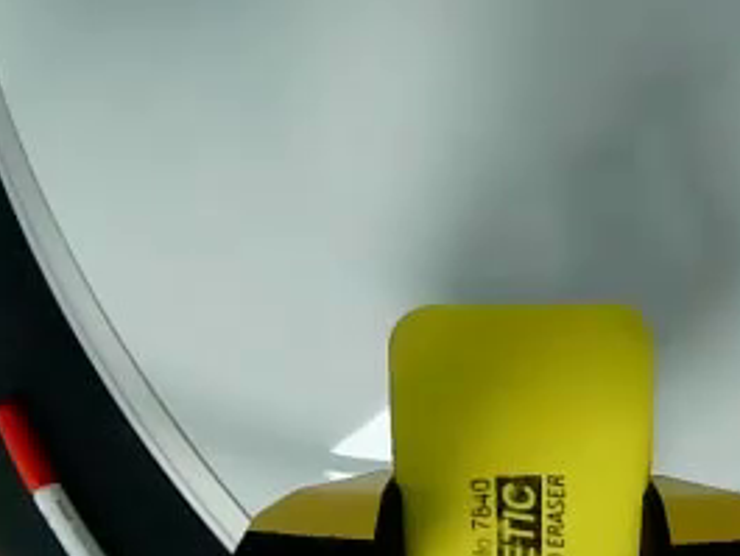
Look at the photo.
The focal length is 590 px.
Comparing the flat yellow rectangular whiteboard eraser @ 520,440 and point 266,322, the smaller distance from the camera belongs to the flat yellow rectangular whiteboard eraser @ 520,440.
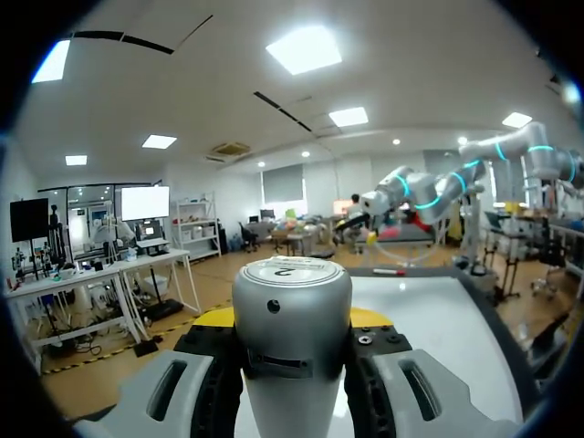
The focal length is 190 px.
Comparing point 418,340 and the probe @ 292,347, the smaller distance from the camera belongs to the probe @ 292,347.
